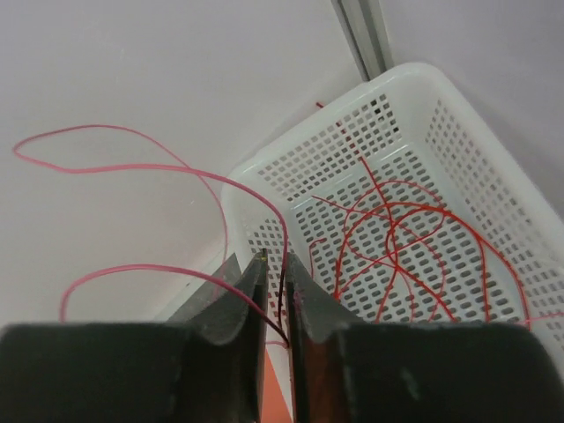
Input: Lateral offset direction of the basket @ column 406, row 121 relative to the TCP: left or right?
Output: Right.
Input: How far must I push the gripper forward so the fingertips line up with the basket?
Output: About 25.0cm.
